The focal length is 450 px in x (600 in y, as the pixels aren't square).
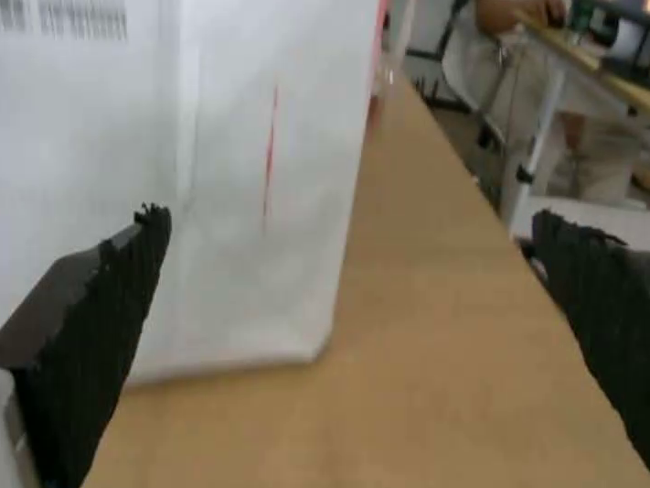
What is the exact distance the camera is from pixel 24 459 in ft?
0.229

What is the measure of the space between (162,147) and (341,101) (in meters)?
0.092

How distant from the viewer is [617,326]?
96 millimetres

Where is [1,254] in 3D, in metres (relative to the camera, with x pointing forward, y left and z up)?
(0.209, 0.155, -0.004)

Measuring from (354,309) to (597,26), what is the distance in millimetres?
1282

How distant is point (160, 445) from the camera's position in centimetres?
24.7

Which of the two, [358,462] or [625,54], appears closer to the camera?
[358,462]

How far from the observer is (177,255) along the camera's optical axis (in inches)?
9.12

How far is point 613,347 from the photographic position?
0.097 m

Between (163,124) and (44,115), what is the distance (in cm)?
5.0

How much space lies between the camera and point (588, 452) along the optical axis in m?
0.294

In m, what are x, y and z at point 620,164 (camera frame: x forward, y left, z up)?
(1.795, -1.195, 0.242)

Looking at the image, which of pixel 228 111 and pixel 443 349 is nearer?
pixel 228 111

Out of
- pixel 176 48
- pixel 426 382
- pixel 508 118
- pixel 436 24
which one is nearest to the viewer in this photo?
pixel 176 48

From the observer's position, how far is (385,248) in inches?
16.06

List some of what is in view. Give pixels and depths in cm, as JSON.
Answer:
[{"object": "takeout bag", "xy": [153, 124], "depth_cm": 20.5}]

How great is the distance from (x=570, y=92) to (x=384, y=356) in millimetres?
1178

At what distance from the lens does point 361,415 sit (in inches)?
11.15
